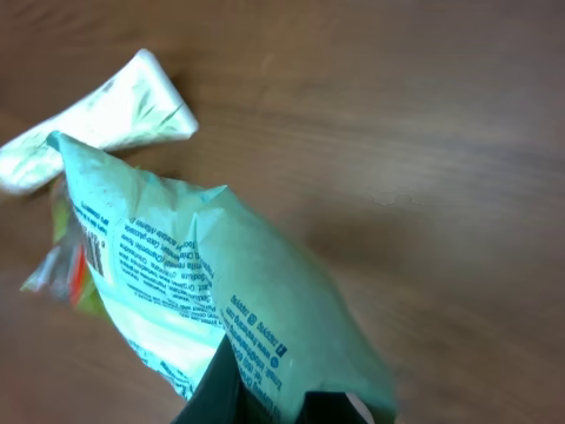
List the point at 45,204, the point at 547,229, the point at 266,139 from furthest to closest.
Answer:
the point at 45,204, the point at 266,139, the point at 547,229

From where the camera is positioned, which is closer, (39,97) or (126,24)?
(126,24)

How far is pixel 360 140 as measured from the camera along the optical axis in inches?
11.38

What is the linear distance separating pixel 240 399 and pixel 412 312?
231 mm

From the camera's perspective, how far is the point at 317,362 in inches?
2.64

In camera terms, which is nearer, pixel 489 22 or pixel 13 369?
pixel 489 22

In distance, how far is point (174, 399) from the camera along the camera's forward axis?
0.332m

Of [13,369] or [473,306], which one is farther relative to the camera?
[13,369]

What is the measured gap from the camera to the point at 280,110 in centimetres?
30.7

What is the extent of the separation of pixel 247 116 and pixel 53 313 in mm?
277

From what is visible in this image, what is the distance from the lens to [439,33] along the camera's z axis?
0.274 metres

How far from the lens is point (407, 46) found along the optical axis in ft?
0.919

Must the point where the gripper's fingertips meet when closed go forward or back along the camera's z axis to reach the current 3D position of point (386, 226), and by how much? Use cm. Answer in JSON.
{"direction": "forward", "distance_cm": 18.8}

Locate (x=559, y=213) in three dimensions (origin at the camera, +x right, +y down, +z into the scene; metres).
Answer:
(0.180, 0.001, 0.252)

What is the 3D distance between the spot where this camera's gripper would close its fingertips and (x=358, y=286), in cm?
20.3

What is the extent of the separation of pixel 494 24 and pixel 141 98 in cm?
26.6

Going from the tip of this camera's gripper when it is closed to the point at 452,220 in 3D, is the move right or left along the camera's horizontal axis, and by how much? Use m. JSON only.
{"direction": "right", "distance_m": 0.122}

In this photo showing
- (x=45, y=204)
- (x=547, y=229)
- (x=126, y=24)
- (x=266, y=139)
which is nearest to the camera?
(x=547, y=229)

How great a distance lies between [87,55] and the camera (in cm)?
36.6

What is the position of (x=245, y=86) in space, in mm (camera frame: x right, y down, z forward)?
(-31, -104, 317)

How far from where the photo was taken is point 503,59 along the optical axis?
26.2 cm

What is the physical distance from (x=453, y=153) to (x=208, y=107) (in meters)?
0.198

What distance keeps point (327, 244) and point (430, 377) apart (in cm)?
11.8

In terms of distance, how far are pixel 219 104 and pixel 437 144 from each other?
6.94 inches

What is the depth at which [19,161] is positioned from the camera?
13.17 inches

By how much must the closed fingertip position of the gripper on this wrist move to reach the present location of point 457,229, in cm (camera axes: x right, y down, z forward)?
(12.5, -2.3, 17.4)

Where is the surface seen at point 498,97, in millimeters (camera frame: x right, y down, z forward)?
(147, -78, 263)
